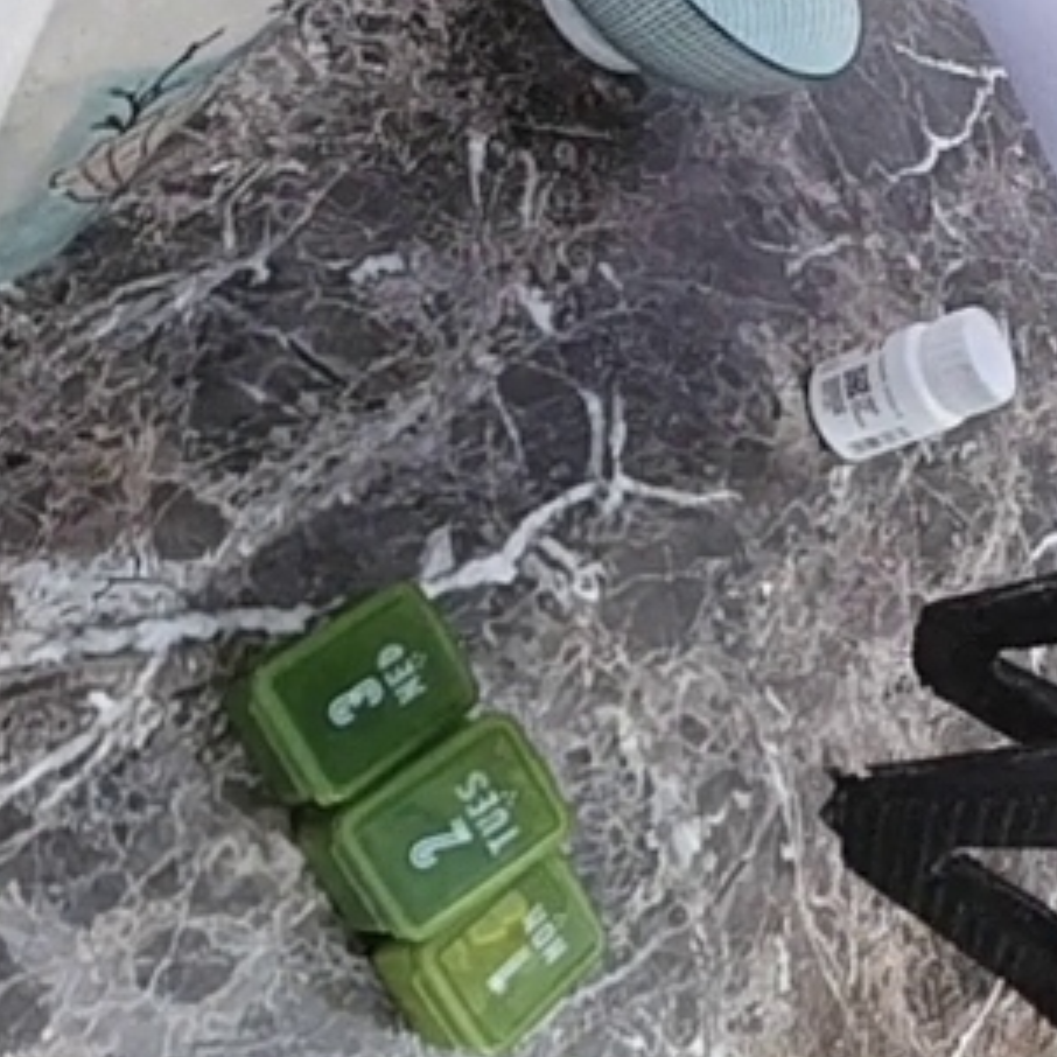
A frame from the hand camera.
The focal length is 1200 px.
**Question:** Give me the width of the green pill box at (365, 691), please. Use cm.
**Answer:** 2.7 cm

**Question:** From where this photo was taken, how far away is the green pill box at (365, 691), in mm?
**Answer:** 217 mm

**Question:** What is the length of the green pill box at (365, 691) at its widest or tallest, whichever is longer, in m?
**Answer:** 0.044 m

